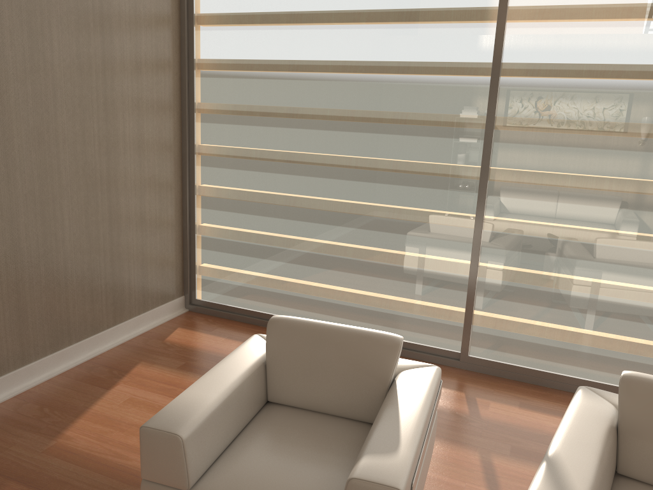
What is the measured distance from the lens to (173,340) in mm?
3942

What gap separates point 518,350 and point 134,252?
104 inches

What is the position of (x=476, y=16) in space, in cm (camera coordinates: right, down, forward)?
(87, -132, 328)

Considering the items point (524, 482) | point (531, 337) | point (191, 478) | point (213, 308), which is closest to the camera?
point (191, 478)

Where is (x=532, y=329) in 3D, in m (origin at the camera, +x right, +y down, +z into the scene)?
(1.27, 0.52, 3.48)

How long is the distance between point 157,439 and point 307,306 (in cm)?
232

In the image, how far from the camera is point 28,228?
10.2 feet

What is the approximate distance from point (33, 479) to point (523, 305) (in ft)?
9.05

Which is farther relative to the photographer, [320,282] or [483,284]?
[320,282]

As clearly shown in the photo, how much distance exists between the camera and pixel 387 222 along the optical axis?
3743 millimetres

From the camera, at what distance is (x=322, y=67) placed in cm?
371

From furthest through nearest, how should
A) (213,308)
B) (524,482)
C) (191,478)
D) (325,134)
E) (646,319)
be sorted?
(213,308) → (325,134) → (646,319) → (524,482) → (191,478)

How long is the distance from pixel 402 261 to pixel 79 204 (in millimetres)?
2052

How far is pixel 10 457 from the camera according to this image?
259cm

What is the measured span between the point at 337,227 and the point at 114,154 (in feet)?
5.01

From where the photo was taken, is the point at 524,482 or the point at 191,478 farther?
the point at 524,482

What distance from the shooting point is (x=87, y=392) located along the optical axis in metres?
3.19

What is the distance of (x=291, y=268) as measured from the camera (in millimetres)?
4101

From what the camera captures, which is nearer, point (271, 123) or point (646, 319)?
point (646, 319)

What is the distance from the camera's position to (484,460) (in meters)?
2.73

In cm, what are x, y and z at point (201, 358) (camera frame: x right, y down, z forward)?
(-81, 74, 368)

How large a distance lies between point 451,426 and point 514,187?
142 centimetres

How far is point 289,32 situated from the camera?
3753 millimetres
